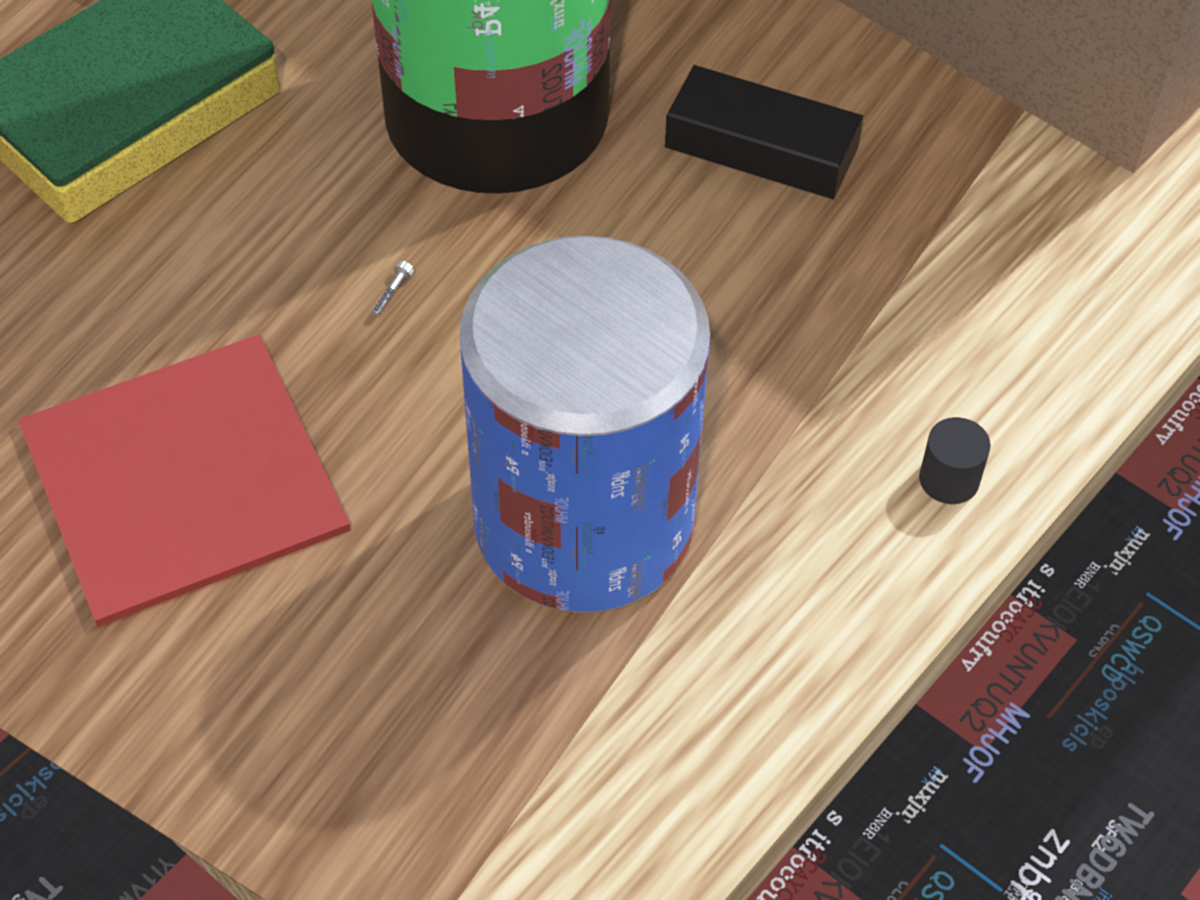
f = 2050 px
Give the depth of the cap at 954,460 relative to the camera.
26.9 inches
How much is the distance from the can at 584,420 to the block at 763,131?
8.9 inches
is the camera less than 40 inches away from the can at 584,420
yes
At what distance from the camera does the tile at 181,478 appear?
27.4 inches
Estimate the distance from the camera to the block at 763,131.
30.3 inches
distance from the tile at 181,478 to the cap at 954,460?
10.3 inches
